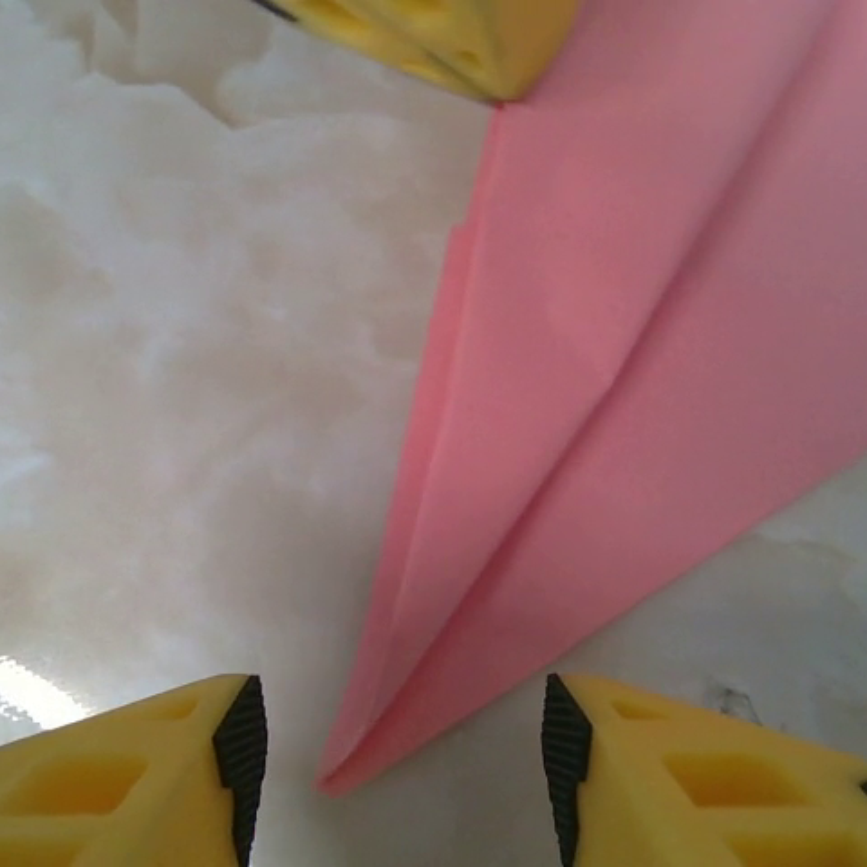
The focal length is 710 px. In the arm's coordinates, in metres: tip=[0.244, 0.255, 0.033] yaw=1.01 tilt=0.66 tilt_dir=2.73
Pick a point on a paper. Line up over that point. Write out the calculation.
Paper: pixel (712, 280)
Spot straight below the gripper: (422, 684)
Offset right in the image ≈ 0.053 m
Offset up in the image ≈ 0.068 m
Image right, in the arm's axes = (cos(yaw), sin(yaw)) = (cos(1.01), sin(1.01)) = (0.532, 0.847)
Image up, in the arm's axes = (-sin(yaw), cos(yaw)) = (-0.847, 0.532)
Move = offset right × image right + offset up × image up = 0.053 × (0.532, 0.847) + 0.068 × (-0.847, 0.532) = (-0.029, 0.081) m
New position = tip + move = (0.244, 0.255) + (-0.029, 0.081) = (0.215, 0.336) m
Length of the move = √((-0.029)² + 0.081²) = 0.086 m
Lined up before moving (within 0.02 m)? 0.086 ≥ 0.02, so no
